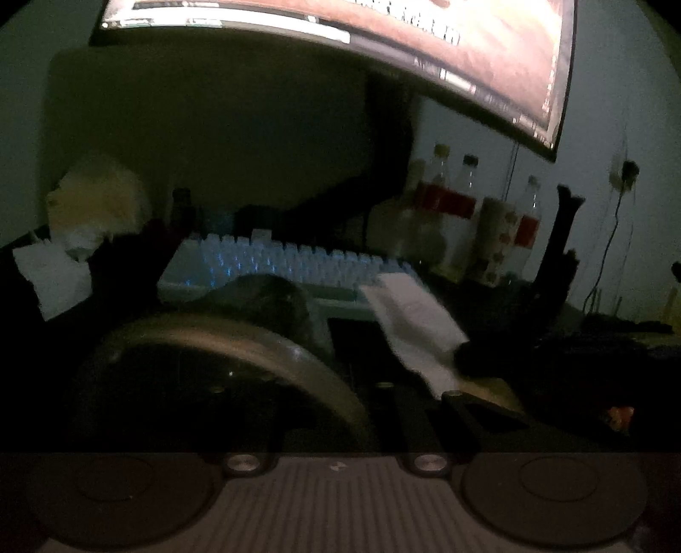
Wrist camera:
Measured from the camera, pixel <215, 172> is 48.0 centimeters away.
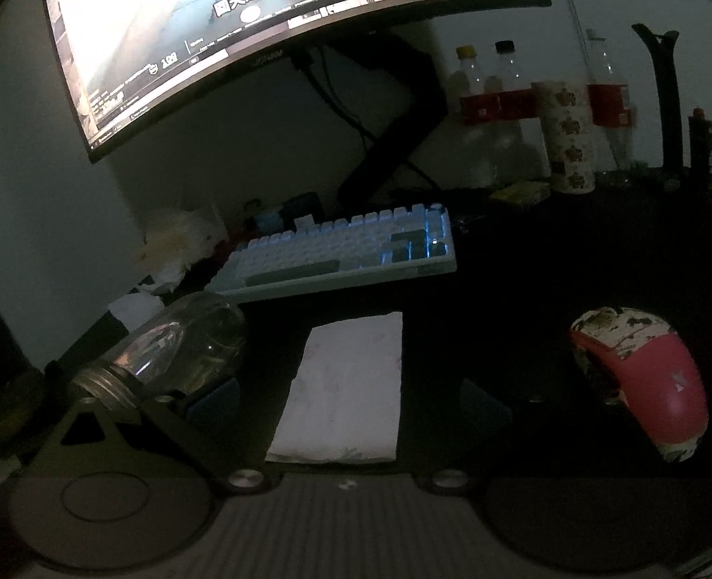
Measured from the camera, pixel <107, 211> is 71.1 centimeters away.
